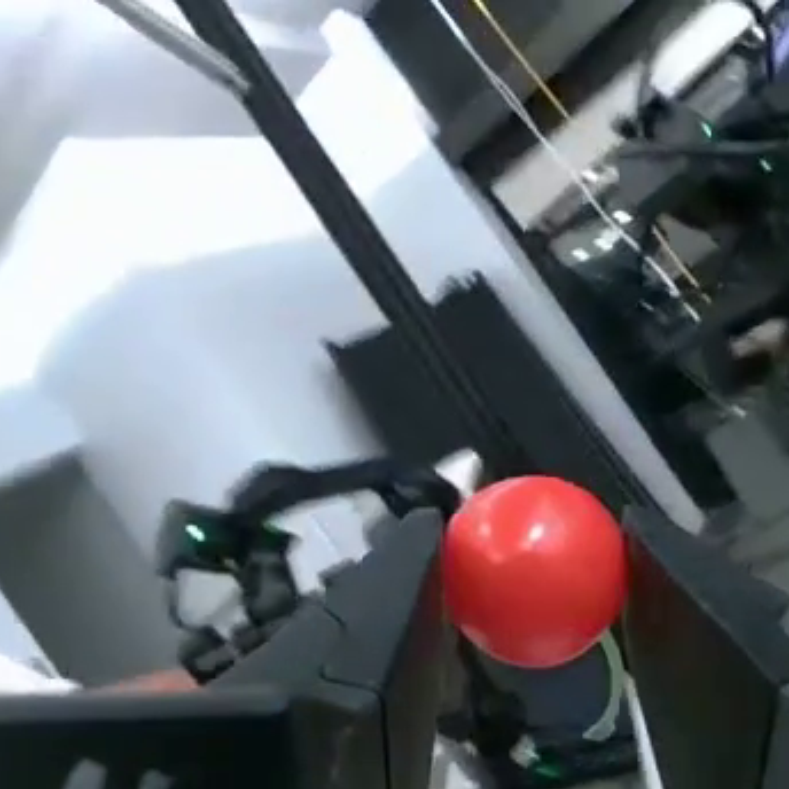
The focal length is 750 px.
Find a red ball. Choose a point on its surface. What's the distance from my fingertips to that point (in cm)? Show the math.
Where the fingertips would meet: pixel (539, 540), depth ≈ 10.9 cm
Red ball: pixel (533, 563), depth ≈ 9.2 cm
Ahead = object depth - fingertip depth = 9.2 - 10.9 = -1.7 cm
Right of the fingertips ≈ -0.2 cm
Down from the fingertips ≈ 0.0 cm
Total distance = √(ahead² + right² + down²) = √((-1.7)² + (-0.2)² + 0.0²) = 1.7 cm
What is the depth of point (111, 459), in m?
3.171
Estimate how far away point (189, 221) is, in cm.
339.5
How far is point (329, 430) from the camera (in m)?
3.392
